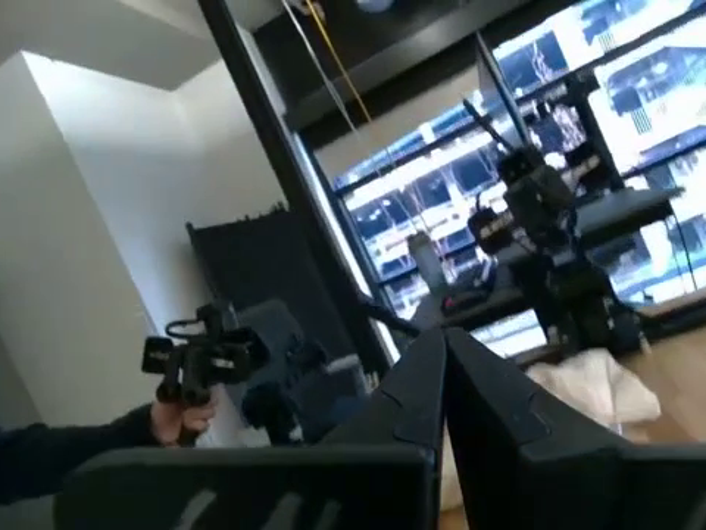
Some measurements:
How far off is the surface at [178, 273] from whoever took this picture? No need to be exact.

Approx. 3.3 metres

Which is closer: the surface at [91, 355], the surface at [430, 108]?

The surface at [91, 355]

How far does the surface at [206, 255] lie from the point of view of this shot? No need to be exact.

Approx. 3.5 metres

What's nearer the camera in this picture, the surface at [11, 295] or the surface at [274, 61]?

The surface at [11, 295]

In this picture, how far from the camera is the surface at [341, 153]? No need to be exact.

Approx. 3.8 metres

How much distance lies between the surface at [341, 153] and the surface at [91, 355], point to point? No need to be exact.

Approx. 2.2 metres

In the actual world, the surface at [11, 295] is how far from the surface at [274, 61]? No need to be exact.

Approx. 2.4 metres

